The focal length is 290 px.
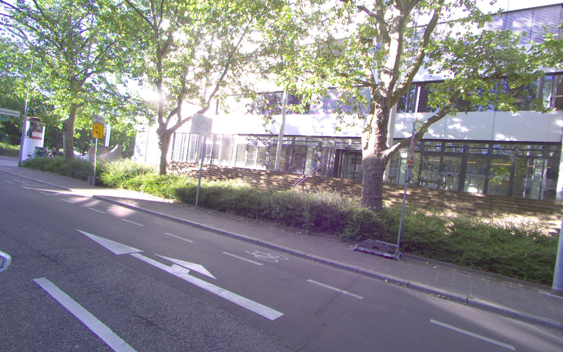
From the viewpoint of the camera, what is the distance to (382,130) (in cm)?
861

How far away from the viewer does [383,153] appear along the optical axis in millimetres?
8614

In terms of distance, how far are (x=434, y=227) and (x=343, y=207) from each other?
246 centimetres

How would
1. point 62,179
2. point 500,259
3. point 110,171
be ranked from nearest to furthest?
point 500,259 < point 110,171 < point 62,179

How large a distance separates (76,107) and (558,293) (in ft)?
80.7

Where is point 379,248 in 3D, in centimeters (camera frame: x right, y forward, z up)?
(242, 722, -154)

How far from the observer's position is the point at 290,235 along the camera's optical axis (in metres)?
8.64

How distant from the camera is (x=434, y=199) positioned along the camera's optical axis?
14.1m

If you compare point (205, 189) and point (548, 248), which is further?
point (205, 189)

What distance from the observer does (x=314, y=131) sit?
76.6ft

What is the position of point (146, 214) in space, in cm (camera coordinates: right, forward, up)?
(-461, 980, -100)

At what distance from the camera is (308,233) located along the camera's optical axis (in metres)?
8.81

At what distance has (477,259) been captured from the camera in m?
6.69

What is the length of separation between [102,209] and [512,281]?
447 inches

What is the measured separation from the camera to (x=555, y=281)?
5.78 m

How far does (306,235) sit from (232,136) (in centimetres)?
2761

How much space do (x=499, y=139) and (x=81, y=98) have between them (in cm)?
2740

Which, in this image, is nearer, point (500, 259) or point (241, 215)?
point (500, 259)

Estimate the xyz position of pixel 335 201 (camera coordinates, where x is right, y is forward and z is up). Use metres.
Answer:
(1.70, 9.27, -0.54)

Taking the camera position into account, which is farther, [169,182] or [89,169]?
[89,169]

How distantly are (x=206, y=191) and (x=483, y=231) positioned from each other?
9619 mm

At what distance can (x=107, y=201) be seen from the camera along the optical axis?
37.3 feet

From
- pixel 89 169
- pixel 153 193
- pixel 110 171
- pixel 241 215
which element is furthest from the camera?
pixel 89 169
